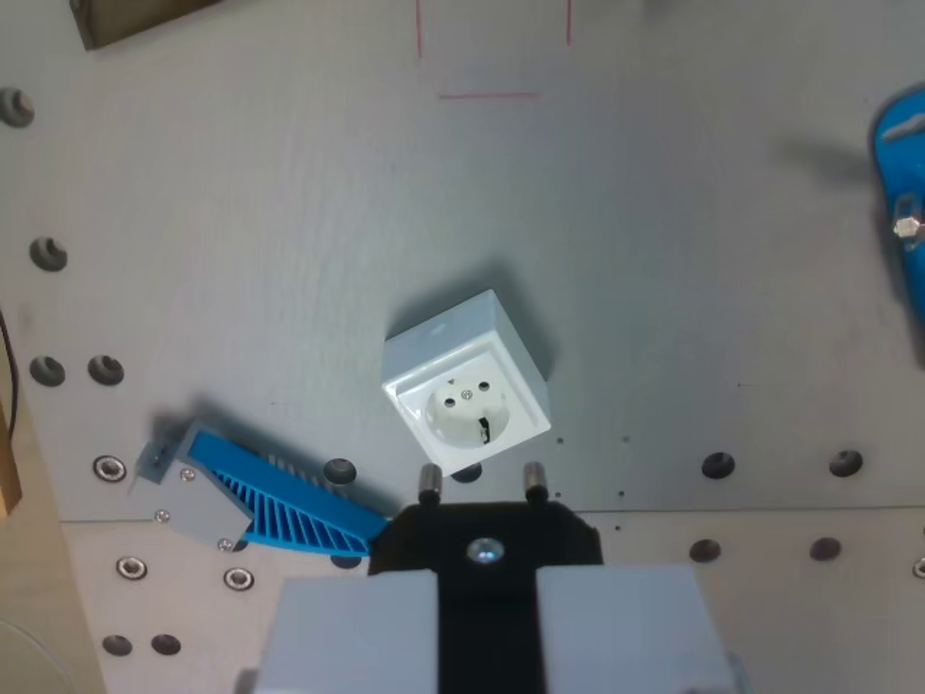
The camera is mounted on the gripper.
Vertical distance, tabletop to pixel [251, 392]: 0 mm
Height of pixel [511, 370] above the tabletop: 47 mm
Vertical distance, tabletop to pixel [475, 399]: 35 mm
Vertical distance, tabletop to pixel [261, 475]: 23 mm
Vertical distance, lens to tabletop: 399 mm
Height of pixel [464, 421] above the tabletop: 36 mm
